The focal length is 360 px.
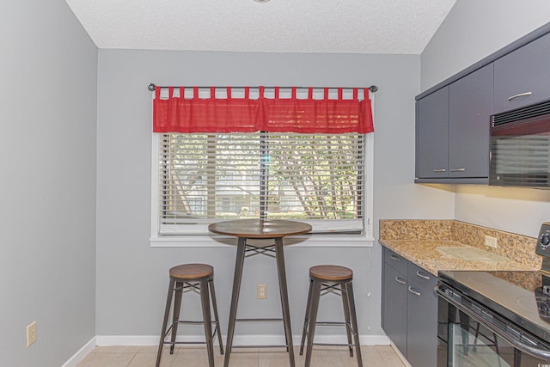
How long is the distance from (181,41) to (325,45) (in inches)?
44.9

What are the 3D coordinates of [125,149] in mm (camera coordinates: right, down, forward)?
(-1226, -281, 2941)

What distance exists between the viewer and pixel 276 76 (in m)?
2.98

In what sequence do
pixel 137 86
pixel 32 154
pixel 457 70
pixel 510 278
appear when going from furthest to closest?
pixel 137 86 → pixel 457 70 → pixel 32 154 → pixel 510 278

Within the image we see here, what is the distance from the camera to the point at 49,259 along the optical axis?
7.49ft

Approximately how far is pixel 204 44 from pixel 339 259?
2062mm

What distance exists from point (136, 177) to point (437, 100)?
2381 millimetres

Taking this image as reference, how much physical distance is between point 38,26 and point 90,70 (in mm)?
667

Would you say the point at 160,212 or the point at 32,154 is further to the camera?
the point at 160,212

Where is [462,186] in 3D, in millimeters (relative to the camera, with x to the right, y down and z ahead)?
(1485, 27, 2846)

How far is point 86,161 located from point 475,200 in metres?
2.95

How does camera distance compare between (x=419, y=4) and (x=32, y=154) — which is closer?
(x=32, y=154)

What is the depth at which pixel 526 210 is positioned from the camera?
2121mm

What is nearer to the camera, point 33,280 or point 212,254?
point 33,280

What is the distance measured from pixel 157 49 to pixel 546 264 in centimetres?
300

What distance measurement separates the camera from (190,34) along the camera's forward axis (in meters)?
2.77

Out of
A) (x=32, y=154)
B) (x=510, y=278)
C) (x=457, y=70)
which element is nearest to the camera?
(x=510, y=278)

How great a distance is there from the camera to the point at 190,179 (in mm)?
2986

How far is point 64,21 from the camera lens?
2.43 metres

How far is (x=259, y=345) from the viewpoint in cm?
284

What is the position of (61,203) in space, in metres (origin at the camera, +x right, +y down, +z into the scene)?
(-1.43, 0.13, 2.41)

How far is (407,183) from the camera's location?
9.82 feet

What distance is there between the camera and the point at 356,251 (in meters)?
2.99
